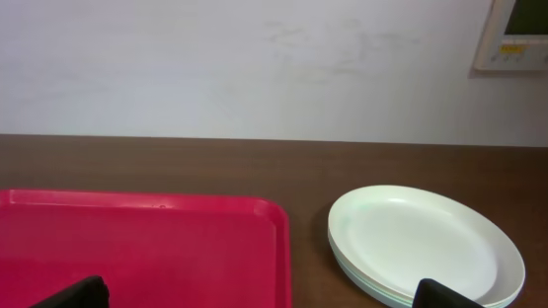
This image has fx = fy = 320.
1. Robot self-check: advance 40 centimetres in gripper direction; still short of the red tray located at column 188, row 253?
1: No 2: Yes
1: No
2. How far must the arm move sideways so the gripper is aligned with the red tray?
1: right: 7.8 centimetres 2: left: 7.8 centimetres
2: left: 7.8 centimetres
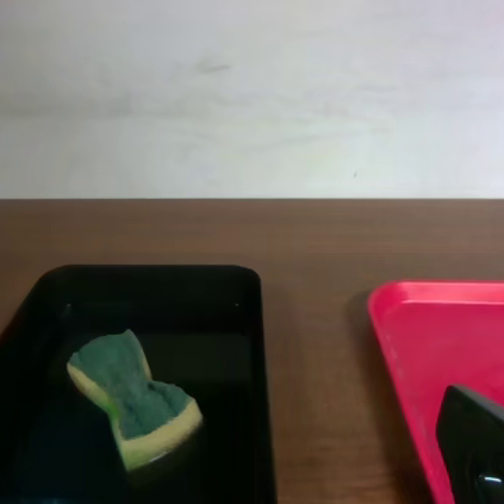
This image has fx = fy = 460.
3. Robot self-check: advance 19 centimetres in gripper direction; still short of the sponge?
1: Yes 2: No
2: No
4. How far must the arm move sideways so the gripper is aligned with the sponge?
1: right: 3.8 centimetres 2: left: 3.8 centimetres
2: left: 3.8 centimetres
